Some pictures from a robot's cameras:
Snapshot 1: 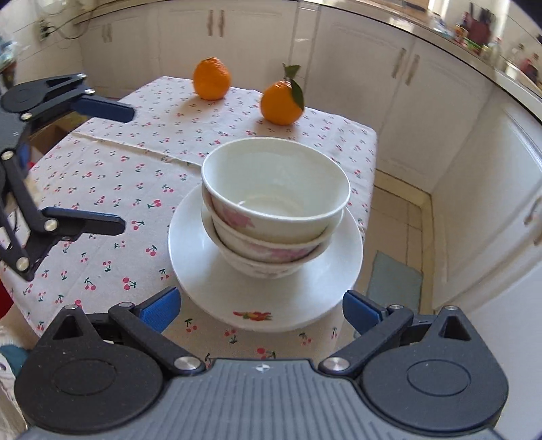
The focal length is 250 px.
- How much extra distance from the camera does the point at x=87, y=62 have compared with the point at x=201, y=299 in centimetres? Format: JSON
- {"answer_cm": 102}
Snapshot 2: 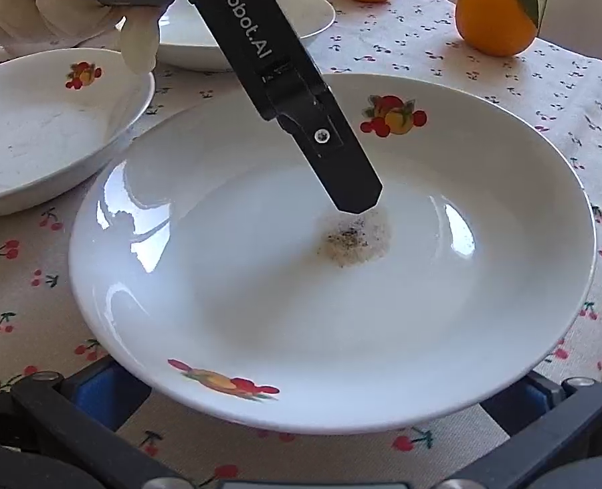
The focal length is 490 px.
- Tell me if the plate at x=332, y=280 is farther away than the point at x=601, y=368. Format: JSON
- {"answer": false}
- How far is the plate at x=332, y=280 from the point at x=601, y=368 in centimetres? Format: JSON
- {"answer_cm": 13}
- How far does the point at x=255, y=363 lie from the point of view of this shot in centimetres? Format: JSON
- {"answer_cm": 13}
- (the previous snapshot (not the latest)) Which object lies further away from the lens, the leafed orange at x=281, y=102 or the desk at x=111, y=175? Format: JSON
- {"answer": "leafed orange"}
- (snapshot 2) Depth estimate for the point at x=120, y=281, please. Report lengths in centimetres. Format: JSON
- {"answer_cm": 14}
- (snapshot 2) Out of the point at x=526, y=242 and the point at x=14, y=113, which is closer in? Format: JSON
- {"answer": "point at x=526, y=242"}
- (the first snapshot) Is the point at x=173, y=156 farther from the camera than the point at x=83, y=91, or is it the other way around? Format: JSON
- {"answer": "point at x=173, y=156"}
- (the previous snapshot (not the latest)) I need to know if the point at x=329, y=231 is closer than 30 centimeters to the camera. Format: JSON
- {"answer": true}
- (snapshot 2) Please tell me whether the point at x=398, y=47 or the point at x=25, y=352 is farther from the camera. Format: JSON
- {"answer": "point at x=398, y=47"}
